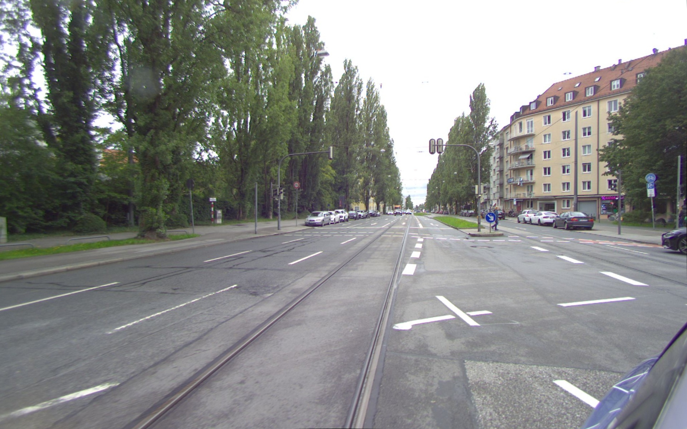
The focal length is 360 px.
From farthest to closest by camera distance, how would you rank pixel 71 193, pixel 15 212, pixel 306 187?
pixel 306 187 → pixel 71 193 → pixel 15 212

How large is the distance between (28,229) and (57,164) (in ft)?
13.3

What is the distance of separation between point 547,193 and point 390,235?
5277 cm

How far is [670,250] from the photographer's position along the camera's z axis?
12383 millimetres

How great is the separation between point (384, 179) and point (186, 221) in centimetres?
5024

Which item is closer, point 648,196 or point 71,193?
point 71,193

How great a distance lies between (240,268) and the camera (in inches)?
363

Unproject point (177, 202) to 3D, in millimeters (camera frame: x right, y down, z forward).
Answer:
(-13305, -594, 29322)

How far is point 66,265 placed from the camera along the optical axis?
1013 cm

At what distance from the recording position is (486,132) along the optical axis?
74.2m

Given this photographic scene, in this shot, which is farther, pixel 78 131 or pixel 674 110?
pixel 674 110

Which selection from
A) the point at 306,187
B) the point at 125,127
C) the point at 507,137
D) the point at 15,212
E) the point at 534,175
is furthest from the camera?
the point at 507,137

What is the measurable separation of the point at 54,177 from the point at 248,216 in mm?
21053

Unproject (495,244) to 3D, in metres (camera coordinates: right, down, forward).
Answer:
(6.58, 1.39, 14.96)

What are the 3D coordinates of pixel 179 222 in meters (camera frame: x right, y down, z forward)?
(-11.66, 0.82, 25.97)

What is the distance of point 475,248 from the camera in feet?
43.9

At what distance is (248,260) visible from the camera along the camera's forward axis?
10.7 meters

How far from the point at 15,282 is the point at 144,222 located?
27.4 ft

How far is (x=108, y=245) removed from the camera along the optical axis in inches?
563

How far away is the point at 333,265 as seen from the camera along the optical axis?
934 centimetres

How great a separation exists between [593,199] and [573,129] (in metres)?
11.2

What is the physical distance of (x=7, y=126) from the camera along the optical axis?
59.5 feet

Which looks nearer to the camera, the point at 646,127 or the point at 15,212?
the point at 15,212
